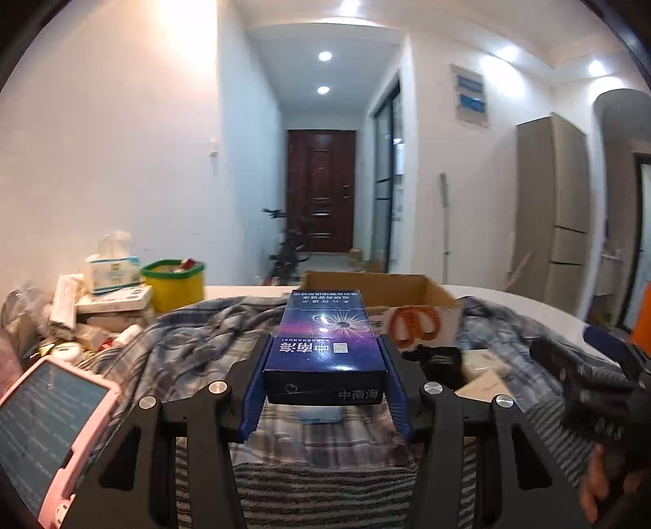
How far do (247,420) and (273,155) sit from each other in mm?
3273

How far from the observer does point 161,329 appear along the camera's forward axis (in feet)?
0.973

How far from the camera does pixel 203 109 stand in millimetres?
975

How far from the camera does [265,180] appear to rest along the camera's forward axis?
2.627m

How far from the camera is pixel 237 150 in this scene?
1.608m

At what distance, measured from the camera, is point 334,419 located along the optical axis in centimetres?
21.7

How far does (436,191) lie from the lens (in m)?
1.515

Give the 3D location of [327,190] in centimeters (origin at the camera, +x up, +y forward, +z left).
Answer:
(143.1, 406.1, -3.3)

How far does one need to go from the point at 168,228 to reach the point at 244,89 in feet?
4.690

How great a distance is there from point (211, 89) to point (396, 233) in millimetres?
2217

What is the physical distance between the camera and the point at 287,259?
251.7cm

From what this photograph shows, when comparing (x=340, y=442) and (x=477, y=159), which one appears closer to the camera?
(x=340, y=442)

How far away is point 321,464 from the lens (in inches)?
6.74

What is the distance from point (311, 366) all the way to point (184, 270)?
0.438 m

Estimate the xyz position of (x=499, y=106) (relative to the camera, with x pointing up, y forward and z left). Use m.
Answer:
(1.355, 1.293, -1.406)

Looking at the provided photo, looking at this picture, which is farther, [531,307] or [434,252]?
[434,252]

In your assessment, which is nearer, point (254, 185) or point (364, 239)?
point (254, 185)

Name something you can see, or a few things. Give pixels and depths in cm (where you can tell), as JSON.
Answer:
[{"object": "tissue pack", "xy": [112, 272], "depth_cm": 36.5}, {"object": "grey striped knit fabric", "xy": [326, 488], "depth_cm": 12.4}, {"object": "round yellow tub", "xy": [174, 285], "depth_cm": 41.6}, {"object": "open cardboard box", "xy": [382, 298], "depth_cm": 40.8}, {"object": "soft pink case", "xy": [44, 427]}, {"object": "dark blue carton", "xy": [324, 346], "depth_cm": 10.5}]
